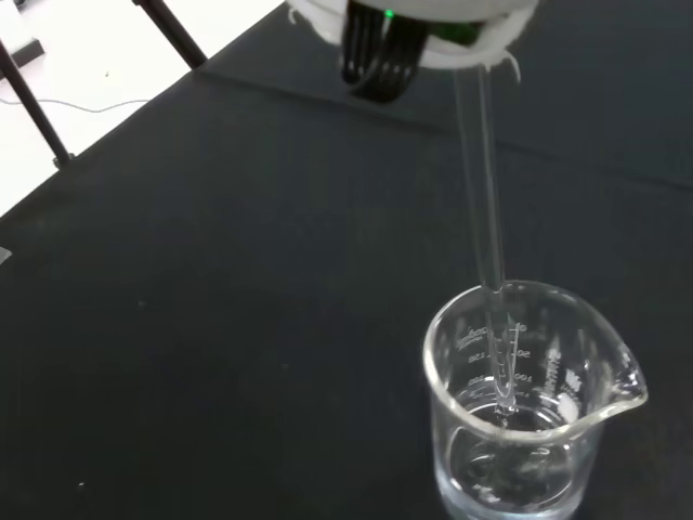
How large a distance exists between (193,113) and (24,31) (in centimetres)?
214.3

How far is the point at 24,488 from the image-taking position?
1.061 feet

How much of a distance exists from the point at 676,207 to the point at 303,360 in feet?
0.801

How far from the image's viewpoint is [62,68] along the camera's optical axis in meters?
2.207

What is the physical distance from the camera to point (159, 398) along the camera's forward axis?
1.152 ft

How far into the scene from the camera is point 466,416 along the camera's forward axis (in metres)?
0.214

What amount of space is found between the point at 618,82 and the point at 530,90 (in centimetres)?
6.5

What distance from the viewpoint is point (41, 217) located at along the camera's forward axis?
18.53 inches

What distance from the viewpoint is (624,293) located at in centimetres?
36.5

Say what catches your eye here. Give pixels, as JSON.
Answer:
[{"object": "small clear beaker", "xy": [524, 403]}, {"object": "thin glass rod", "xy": [485, 217]}]

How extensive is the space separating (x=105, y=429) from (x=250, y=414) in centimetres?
7.5

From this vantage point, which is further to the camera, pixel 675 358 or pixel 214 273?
pixel 214 273

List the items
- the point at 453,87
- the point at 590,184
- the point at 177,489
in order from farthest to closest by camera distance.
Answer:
the point at 453,87, the point at 590,184, the point at 177,489

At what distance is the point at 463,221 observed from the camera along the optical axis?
419mm

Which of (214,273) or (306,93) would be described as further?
(306,93)

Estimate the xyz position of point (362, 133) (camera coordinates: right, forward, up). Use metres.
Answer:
(0.009, 0.497, 0.096)

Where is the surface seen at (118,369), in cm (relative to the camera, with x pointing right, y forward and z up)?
(-12.8, 36.8, -6.0)

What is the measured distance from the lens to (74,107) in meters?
2.027
